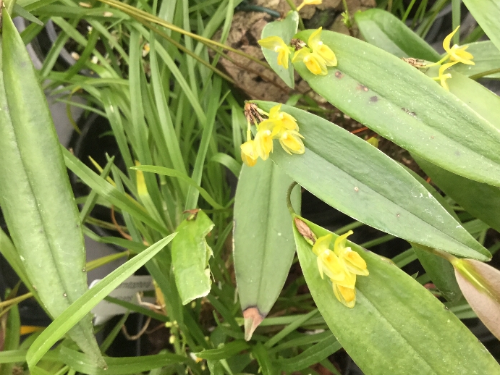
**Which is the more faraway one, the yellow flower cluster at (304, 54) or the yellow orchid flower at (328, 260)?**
That's the yellow flower cluster.

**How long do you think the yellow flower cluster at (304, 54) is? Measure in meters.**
It measures roughly 0.031 m.

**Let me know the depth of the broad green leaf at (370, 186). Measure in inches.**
Around 5.8 in.

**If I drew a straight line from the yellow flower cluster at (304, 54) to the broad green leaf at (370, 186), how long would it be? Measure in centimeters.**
That's roughly 5.7 cm.

